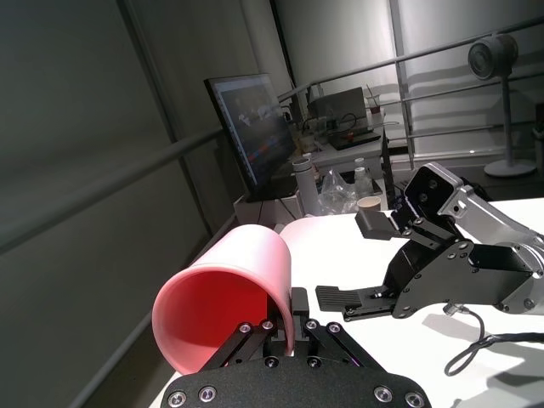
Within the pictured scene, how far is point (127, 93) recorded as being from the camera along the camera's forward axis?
1162mm

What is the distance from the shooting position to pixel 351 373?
10.0 centimetres

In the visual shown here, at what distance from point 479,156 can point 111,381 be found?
3090mm

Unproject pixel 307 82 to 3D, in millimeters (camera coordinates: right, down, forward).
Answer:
(375, -1189, 3279)

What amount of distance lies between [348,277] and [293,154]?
1.18 metres

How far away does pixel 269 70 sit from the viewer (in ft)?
8.89

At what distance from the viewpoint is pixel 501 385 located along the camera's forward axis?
1.061 feet

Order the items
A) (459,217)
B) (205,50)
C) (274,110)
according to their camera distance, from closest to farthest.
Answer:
(459,217)
(274,110)
(205,50)

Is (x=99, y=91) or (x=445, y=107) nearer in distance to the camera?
(x=99, y=91)

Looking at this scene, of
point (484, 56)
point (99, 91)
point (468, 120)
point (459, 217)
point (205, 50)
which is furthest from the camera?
point (468, 120)

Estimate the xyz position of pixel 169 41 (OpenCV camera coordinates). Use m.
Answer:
(-0.435, -0.709, 1.446)

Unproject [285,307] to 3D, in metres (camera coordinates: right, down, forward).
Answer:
(0.007, 0.045, 0.143)

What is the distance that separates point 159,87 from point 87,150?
47.6cm

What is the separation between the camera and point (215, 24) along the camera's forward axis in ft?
6.26

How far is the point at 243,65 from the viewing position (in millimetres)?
2205

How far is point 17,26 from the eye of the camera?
0.83 metres

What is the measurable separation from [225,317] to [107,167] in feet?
3.20

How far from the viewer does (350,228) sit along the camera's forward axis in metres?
0.72

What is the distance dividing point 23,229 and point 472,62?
2.67 meters

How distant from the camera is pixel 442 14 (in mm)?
2560

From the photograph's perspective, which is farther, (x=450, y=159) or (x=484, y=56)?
(x=450, y=159)

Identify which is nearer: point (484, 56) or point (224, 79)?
point (224, 79)

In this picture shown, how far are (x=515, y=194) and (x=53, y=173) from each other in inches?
101.47
